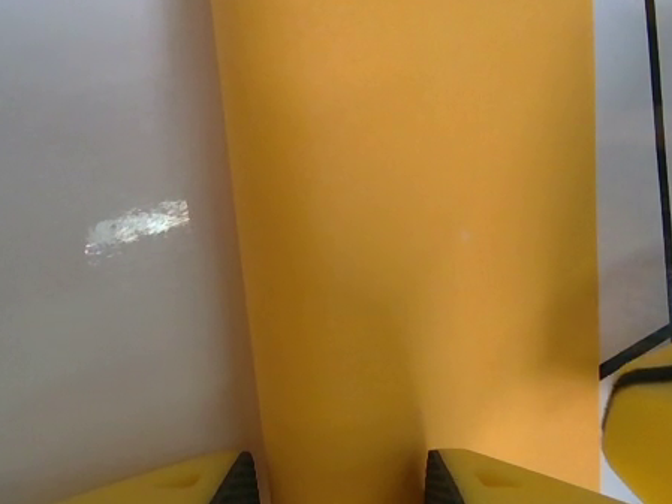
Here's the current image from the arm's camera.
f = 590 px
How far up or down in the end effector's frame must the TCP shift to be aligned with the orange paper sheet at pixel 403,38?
Up by 2.4 inches
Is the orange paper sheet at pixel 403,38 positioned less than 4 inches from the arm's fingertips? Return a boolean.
True
